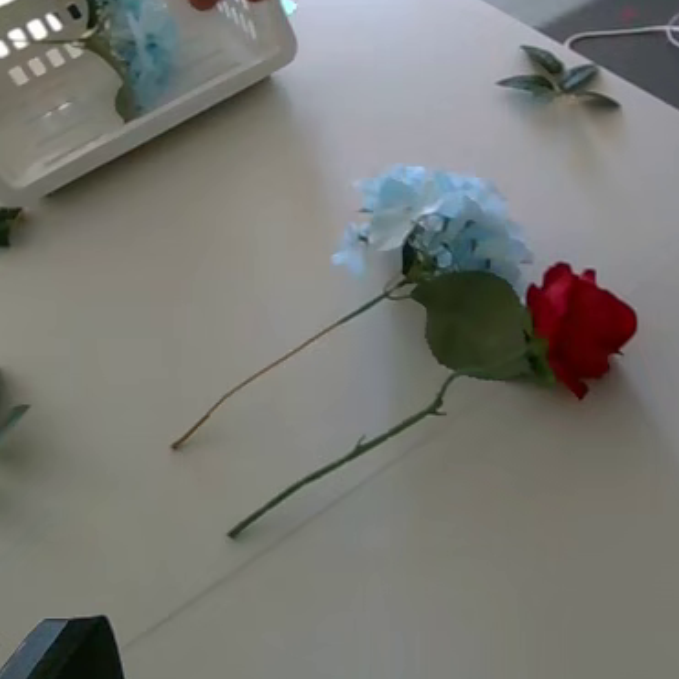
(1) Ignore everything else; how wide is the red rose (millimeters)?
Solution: Looks like 69mm.
